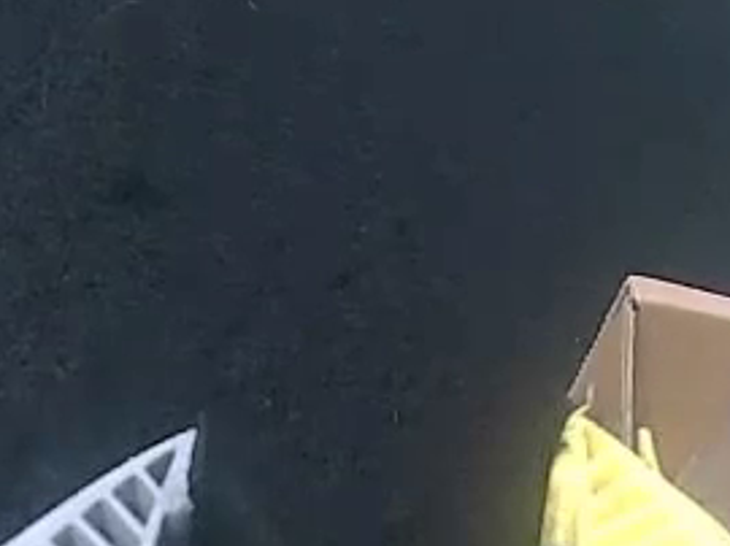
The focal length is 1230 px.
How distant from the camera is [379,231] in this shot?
281 mm

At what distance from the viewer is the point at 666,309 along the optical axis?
0.692 feet

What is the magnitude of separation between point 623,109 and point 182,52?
0.118 metres

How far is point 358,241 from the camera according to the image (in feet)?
0.910

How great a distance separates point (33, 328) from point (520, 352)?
10.3 centimetres

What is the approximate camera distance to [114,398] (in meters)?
0.236

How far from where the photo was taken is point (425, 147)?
30.3 cm

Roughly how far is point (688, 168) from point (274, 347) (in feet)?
0.428

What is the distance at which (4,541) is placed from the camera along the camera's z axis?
208 mm

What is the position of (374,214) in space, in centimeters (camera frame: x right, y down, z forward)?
(0.2, -1.3, 28.4)

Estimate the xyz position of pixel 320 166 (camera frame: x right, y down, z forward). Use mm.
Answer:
(-11, -25, 290)

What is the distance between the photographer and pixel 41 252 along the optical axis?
25.4cm

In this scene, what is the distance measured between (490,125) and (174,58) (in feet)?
0.267

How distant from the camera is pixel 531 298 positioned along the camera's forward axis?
0.279 m

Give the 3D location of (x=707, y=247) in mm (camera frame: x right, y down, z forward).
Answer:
(84, -6, 304)

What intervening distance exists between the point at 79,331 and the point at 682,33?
0.206 metres

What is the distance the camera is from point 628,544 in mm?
109
